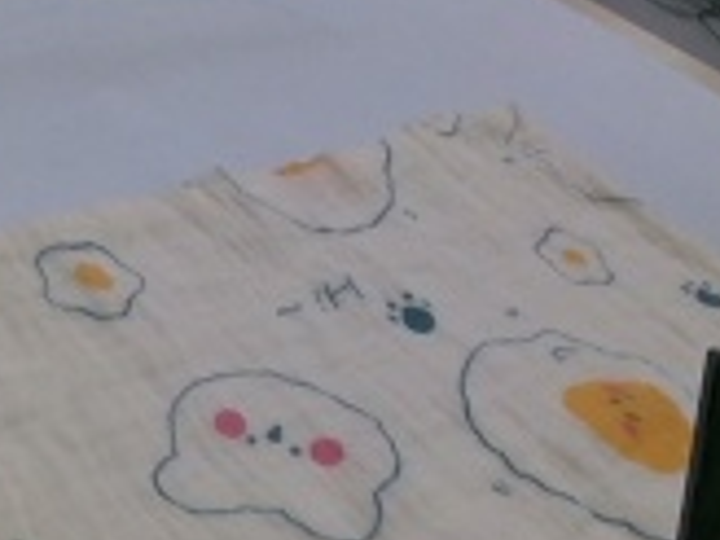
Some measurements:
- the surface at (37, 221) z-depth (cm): 25.4
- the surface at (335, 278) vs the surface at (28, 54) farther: surface at (28, 54)
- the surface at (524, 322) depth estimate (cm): 29.2
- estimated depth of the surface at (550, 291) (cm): 31.2
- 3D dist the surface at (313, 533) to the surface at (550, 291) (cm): 14.1
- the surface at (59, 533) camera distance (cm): 17.7
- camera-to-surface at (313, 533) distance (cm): 19.9
